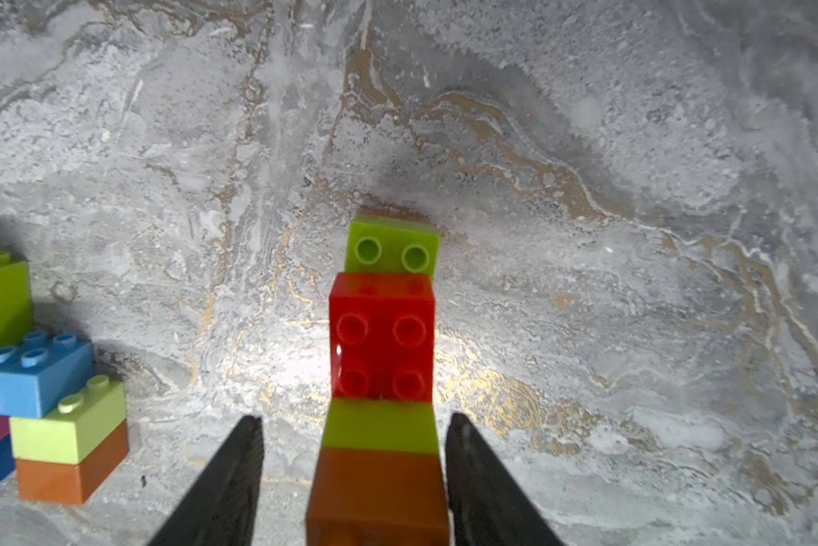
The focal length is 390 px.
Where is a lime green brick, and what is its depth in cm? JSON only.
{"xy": [61, 437], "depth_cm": 16.7}
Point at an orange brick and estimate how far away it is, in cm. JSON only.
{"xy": [378, 516], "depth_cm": 7.9}
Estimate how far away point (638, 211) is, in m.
0.16
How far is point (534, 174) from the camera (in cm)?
16.3
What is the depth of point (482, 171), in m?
0.17
